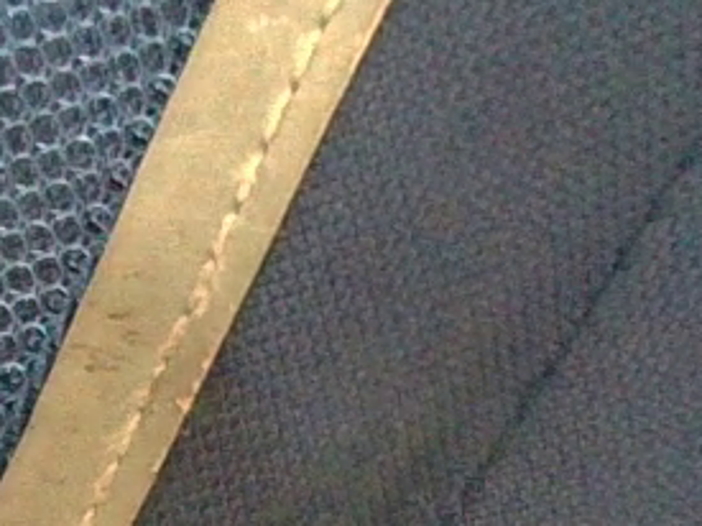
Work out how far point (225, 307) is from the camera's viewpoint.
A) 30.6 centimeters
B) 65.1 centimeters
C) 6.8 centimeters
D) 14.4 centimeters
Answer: C)
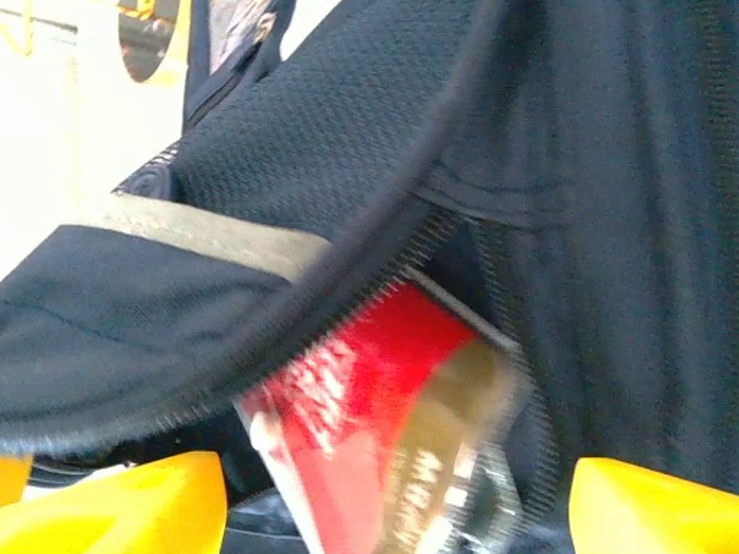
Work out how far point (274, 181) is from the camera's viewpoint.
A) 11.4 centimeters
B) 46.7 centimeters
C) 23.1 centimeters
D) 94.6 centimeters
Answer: A)
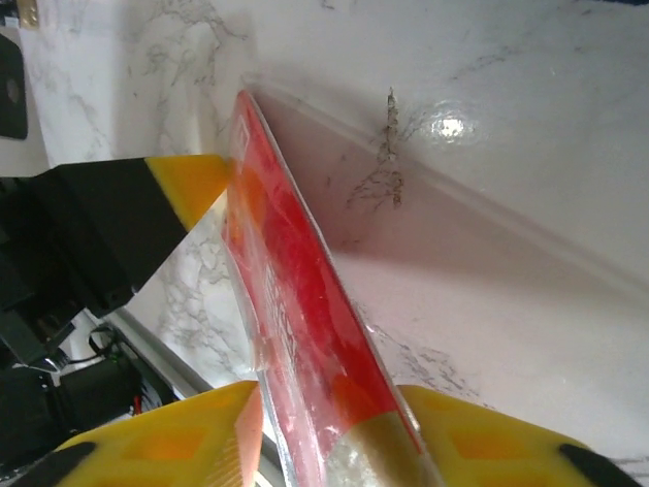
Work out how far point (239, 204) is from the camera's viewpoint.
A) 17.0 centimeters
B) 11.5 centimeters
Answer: A)
